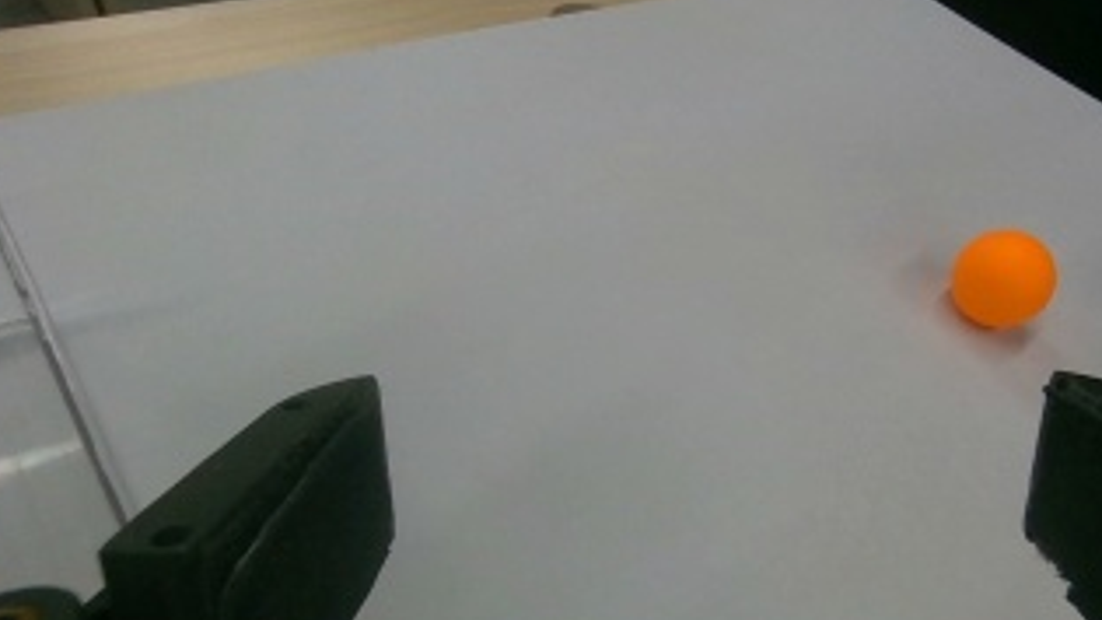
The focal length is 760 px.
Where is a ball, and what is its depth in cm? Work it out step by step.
Pixel: (1002, 274)
Edges: (1004, 229), (1004, 331)
Apparent span = 331 − 229 = 102 px
Real span ≈ 4.1 cm
Depth = focal length × real span / apparent span = 760 × 4.1 / 102 = 30.5 cm
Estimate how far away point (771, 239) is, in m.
0.33
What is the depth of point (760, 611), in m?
0.22
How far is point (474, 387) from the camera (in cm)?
25.2
